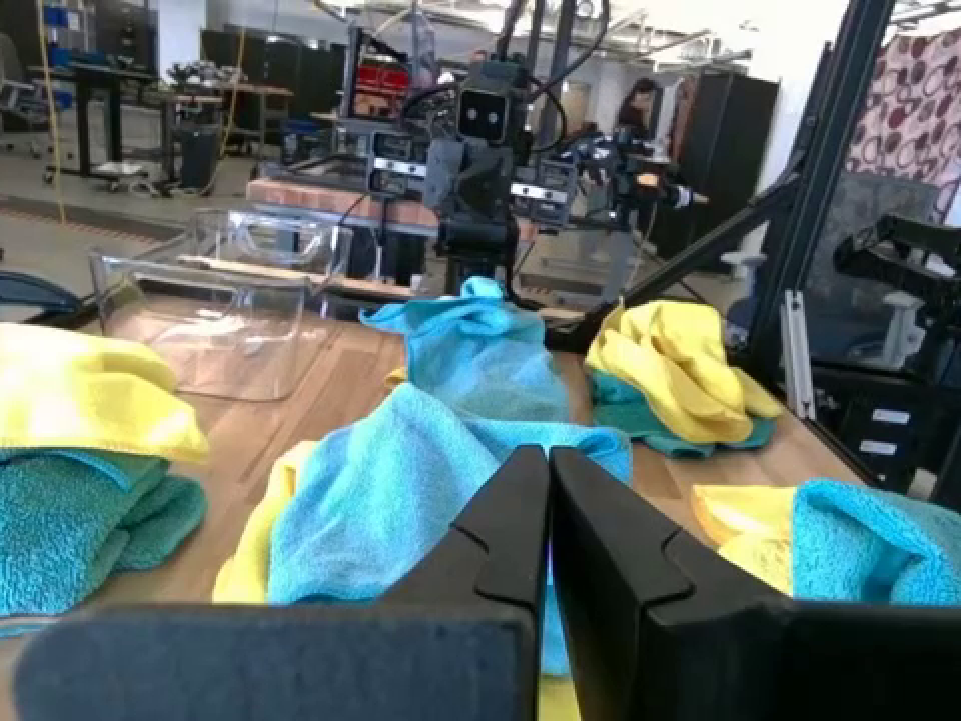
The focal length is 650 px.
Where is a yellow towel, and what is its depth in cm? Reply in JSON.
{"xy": [659, 341], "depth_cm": 62.1}
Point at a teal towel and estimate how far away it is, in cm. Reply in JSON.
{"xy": [885, 549], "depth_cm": 30.3}
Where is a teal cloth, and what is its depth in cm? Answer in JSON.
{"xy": [69, 517], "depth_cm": 29.4}
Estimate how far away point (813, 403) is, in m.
0.71
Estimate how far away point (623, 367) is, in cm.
58.5
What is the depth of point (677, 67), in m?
3.73
